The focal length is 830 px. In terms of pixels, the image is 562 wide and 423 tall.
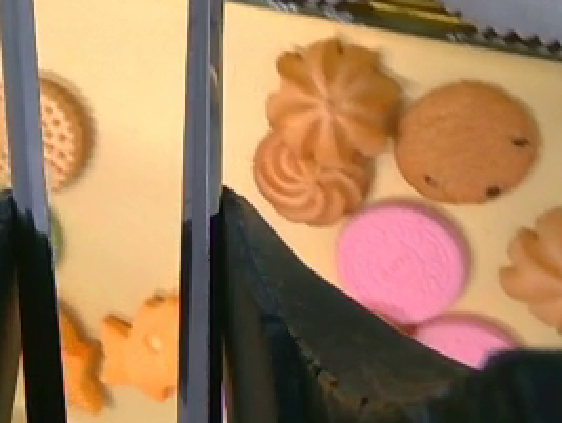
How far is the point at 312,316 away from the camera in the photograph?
0.091m

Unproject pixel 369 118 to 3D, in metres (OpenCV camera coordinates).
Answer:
(0.028, -0.031, 0.275)

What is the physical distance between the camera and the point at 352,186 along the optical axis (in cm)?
29.2

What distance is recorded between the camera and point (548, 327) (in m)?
0.302

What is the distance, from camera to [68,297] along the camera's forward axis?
35.2 cm

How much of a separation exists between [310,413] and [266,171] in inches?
9.50

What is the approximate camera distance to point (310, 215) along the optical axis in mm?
299

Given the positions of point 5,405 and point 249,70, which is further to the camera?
point 249,70

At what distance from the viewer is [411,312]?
306mm

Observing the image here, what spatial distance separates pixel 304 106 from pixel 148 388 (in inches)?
5.46

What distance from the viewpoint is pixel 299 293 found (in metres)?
0.099

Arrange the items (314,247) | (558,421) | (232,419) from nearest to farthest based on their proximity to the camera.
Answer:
(558,421)
(232,419)
(314,247)

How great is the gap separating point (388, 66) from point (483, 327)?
0.315 feet

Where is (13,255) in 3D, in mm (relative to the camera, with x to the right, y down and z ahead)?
(-41, 7, 124)

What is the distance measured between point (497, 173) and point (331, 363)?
8.47 inches

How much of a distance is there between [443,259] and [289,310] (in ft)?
0.692

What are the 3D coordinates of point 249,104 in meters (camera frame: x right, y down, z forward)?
(-0.012, -0.039, 0.301)

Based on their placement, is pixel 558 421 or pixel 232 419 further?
pixel 232 419

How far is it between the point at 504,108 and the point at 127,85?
0.441 feet

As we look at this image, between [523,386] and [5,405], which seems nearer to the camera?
[523,386]

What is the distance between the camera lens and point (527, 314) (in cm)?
30.2

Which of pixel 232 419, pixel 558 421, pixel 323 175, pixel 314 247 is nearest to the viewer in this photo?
pixel 558 421

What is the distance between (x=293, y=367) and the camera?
0.076 metres
